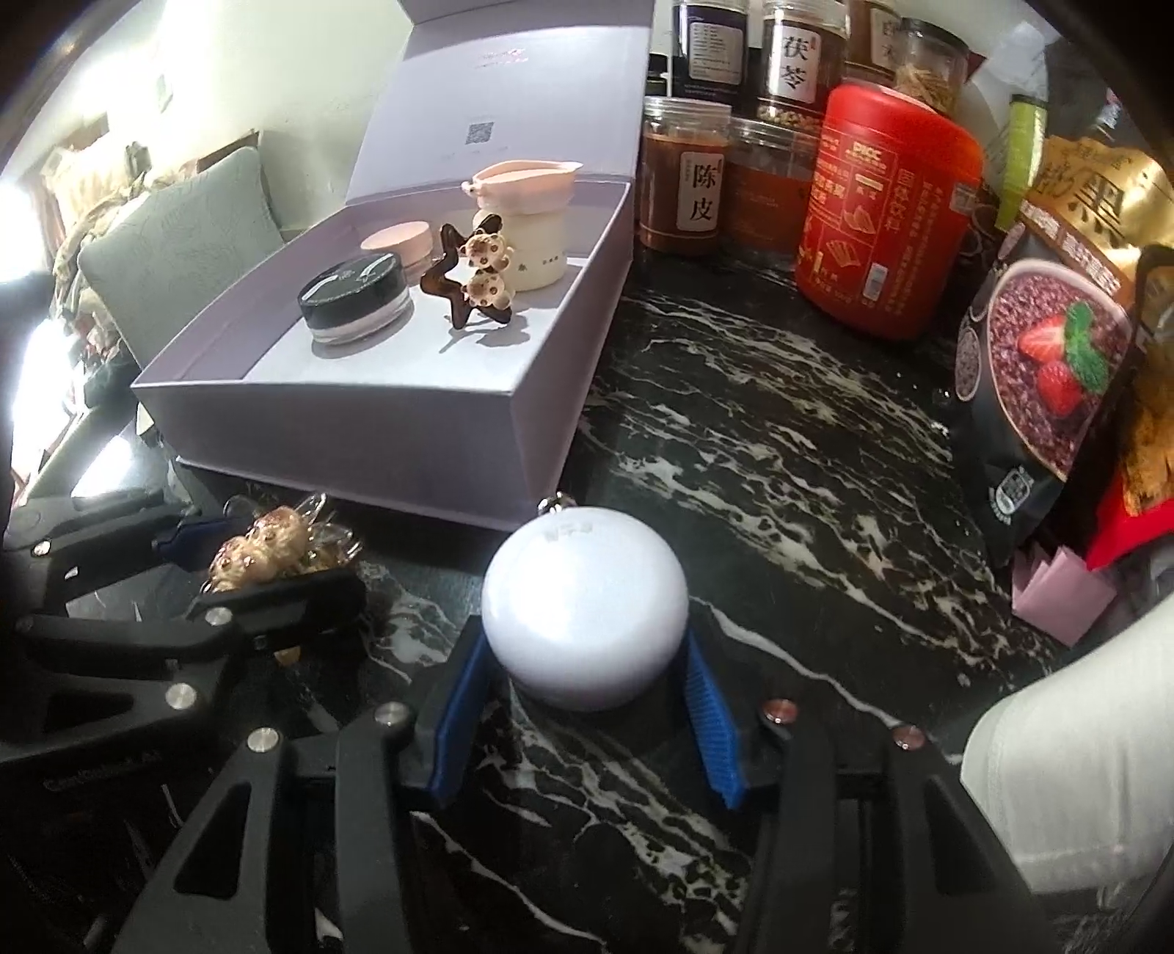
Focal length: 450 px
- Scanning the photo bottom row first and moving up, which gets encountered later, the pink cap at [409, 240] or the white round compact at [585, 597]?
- The pink cap.
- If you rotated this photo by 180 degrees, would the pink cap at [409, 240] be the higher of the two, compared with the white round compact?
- No.
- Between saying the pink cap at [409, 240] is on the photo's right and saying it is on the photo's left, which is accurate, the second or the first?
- The second.
